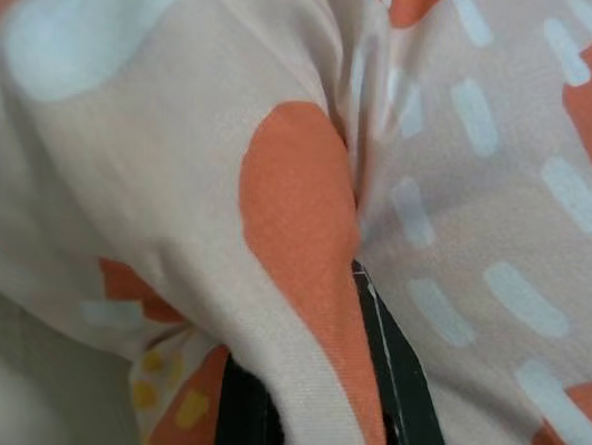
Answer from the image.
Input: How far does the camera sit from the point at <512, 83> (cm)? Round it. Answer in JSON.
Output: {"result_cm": 10}
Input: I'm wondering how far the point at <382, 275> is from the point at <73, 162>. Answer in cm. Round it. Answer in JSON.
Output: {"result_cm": 6}
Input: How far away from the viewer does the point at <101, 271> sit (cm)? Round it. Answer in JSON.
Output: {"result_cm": 10}
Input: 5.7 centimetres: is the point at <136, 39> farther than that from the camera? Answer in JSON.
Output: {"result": true}
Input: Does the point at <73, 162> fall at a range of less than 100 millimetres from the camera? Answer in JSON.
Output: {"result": true}
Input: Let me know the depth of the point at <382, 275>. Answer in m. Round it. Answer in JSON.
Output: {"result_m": 0.10}
